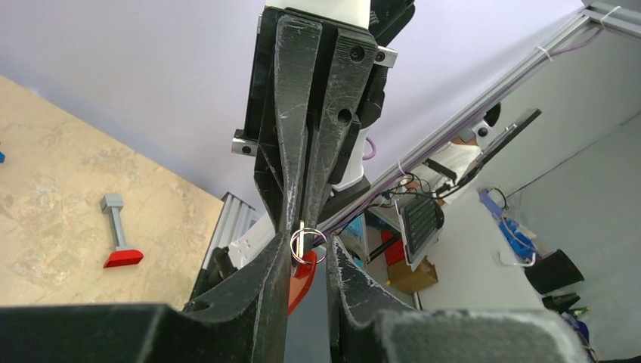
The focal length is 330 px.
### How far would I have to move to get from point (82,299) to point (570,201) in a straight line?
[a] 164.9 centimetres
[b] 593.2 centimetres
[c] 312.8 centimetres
[c] 312.8 centimetres

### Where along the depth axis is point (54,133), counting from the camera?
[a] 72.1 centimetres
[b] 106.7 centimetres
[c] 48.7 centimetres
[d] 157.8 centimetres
[a] 72.1 centimetres

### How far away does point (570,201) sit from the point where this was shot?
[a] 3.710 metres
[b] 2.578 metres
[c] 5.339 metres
[b] 2.578 metres

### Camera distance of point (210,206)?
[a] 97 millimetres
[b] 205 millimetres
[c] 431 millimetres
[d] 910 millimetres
[d] 910 millimetres

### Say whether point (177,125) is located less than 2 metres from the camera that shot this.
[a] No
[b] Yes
[b] Yes

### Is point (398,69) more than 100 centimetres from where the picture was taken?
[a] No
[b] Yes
[a] No

